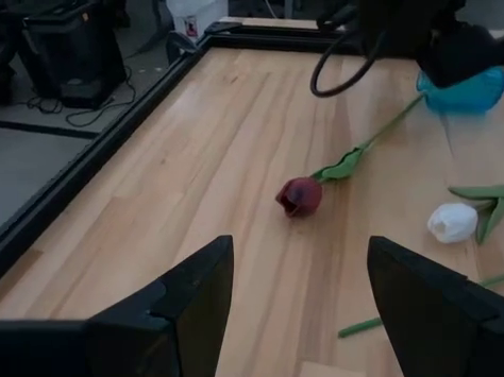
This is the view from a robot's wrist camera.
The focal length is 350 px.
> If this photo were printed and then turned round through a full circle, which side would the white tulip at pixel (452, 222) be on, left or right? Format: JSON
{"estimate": "right"}
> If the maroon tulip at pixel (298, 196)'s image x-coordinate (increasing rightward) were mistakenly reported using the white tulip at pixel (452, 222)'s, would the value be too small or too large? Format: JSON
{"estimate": "too large"}
